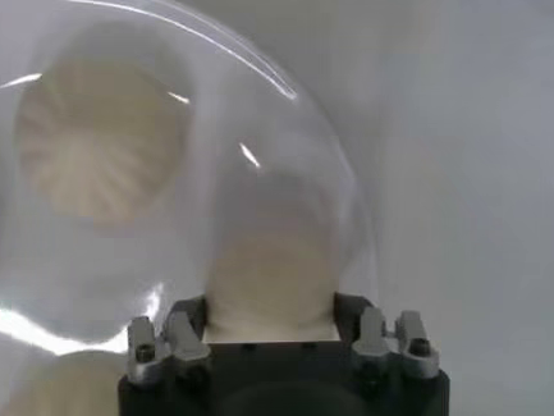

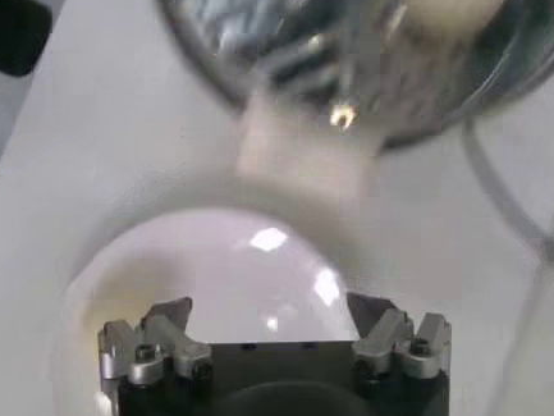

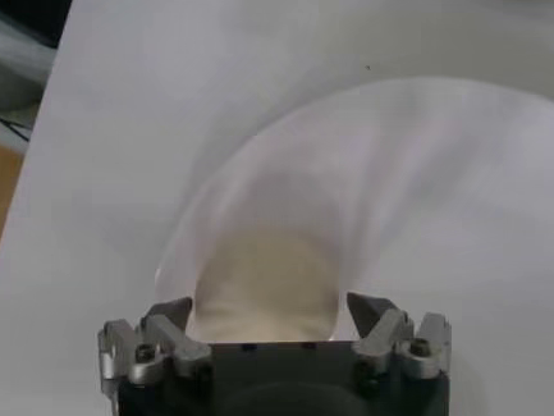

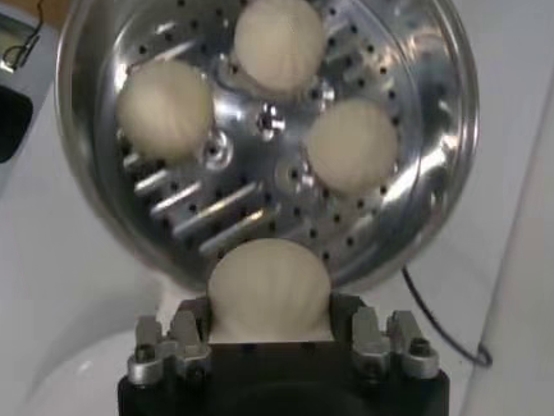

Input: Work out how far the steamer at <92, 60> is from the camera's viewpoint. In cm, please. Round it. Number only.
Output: 31
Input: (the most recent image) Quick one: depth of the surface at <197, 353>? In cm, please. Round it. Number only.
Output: 15
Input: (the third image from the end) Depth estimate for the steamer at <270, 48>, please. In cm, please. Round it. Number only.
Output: 31
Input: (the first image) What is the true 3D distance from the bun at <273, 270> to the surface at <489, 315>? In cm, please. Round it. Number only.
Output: 16
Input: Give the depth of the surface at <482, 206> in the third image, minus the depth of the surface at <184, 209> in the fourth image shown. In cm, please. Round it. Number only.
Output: -10
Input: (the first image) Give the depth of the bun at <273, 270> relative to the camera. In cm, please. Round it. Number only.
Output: 23
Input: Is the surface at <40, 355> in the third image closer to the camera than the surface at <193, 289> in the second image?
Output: yes
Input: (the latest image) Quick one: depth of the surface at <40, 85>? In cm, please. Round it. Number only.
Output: 98
